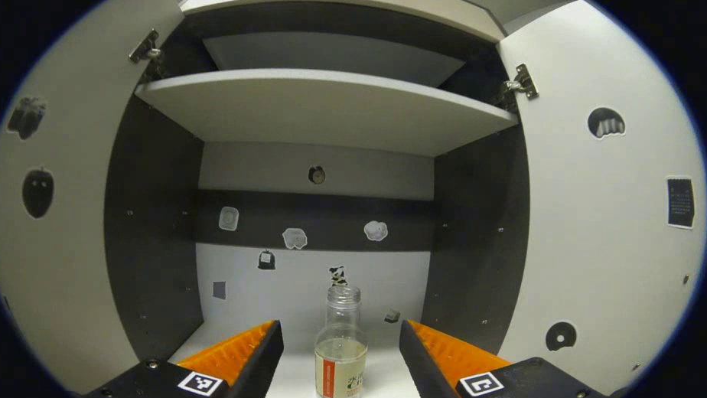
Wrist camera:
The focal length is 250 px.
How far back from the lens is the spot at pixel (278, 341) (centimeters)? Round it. 12 cm.
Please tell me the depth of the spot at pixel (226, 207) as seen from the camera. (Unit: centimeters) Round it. 42 cm.
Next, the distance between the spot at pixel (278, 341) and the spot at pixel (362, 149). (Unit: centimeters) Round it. 42 cm.
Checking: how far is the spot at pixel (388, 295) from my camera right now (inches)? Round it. 18 in.
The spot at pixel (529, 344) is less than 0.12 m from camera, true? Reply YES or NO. NO.
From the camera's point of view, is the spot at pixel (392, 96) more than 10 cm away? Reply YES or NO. YES.
